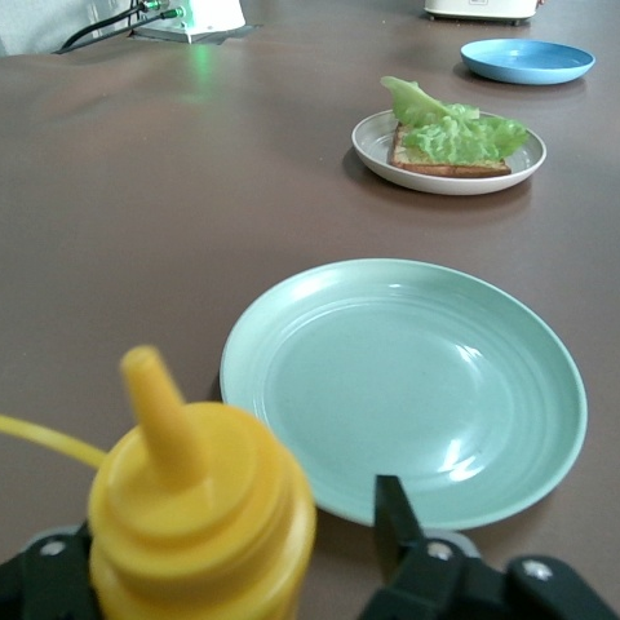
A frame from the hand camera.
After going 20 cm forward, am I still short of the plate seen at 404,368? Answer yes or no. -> no
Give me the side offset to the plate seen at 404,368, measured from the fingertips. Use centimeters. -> 7.8 cm to the right.
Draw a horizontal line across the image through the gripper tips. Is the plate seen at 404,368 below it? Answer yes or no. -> No.
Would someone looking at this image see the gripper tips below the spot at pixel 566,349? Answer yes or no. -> Yes.
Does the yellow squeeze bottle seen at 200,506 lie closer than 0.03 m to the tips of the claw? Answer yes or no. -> no
